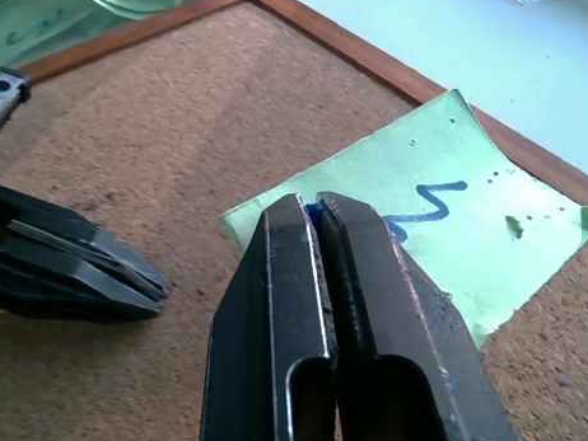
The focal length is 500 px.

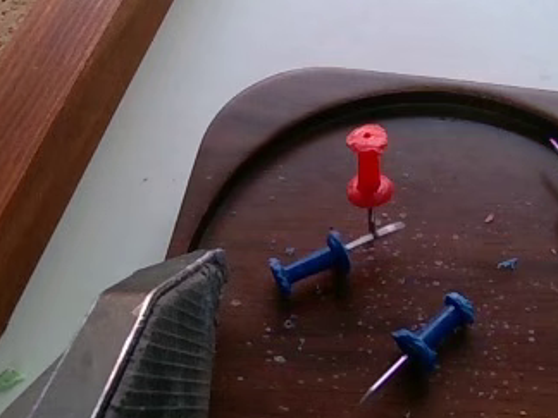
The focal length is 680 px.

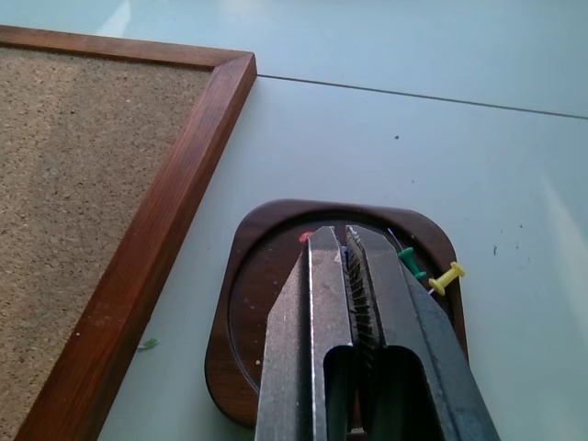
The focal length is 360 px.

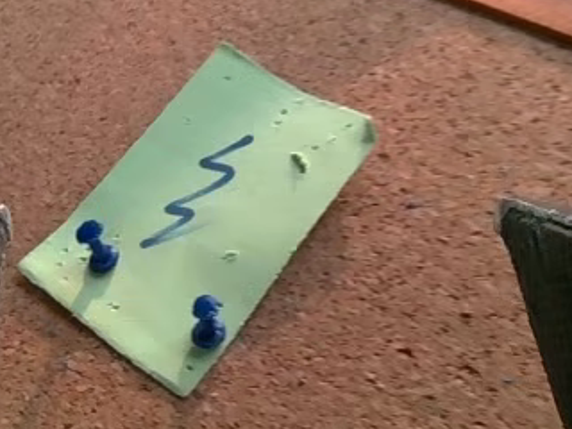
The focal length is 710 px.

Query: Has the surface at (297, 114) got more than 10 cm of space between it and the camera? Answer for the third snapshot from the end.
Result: yes
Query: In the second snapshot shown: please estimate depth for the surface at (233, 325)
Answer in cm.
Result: 11.1 cm
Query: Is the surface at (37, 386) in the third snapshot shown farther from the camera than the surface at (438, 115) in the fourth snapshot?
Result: no
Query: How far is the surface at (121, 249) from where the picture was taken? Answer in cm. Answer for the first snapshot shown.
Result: 16.6 cm
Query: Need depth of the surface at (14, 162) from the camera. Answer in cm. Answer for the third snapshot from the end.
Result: 12.5 cm
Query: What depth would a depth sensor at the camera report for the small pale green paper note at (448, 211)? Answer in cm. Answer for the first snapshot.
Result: 17.8 cm
